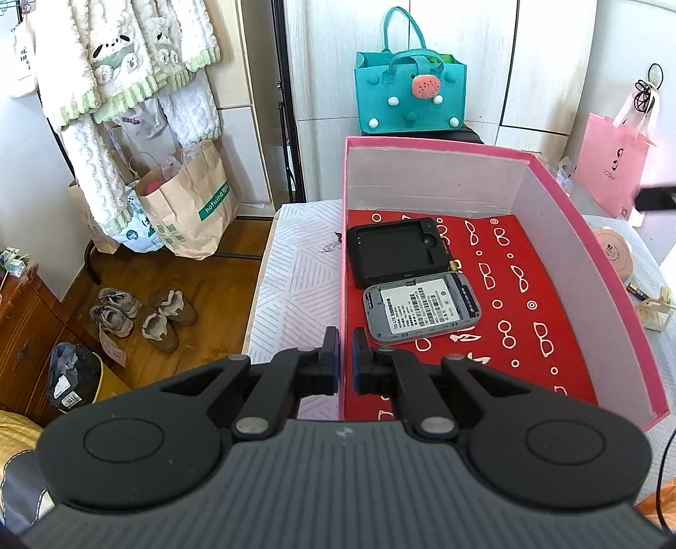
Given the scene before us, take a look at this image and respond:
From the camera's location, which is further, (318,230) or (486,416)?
(318,230)

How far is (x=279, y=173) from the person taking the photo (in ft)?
4.32

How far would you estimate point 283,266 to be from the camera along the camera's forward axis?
309 mm

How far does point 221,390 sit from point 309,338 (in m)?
0.18

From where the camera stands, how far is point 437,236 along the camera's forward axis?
29.8cm

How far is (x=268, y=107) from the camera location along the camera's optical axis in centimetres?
109.5

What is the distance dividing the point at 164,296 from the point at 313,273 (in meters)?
1.01

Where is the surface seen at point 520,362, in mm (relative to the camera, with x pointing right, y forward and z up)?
(144, 217, -81)

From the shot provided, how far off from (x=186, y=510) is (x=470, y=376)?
0.248 feet

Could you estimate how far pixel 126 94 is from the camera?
54.1 centimetres

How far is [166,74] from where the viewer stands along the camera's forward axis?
0.64 metres

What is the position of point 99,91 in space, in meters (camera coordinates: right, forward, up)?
(-0.562, 0.481, 0.396)

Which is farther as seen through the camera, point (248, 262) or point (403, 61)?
point (248, 262)

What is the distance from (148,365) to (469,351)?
1080mm

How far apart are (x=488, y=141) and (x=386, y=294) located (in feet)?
3.31

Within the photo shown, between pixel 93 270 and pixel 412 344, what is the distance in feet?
4.87

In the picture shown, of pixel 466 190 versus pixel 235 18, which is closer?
pixel 466 190

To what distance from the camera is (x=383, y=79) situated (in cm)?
68.5

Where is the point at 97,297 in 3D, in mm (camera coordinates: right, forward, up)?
(-1091, 1089, -157)

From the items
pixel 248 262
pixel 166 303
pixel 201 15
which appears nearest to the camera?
pixel 201 15

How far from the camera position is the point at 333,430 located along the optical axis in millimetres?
58

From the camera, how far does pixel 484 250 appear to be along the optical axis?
1.000 ft

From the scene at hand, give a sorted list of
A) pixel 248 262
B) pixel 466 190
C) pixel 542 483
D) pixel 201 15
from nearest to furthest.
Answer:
pixel 542 483, pixel 466 190, pixel 201 15, pixel 248 262
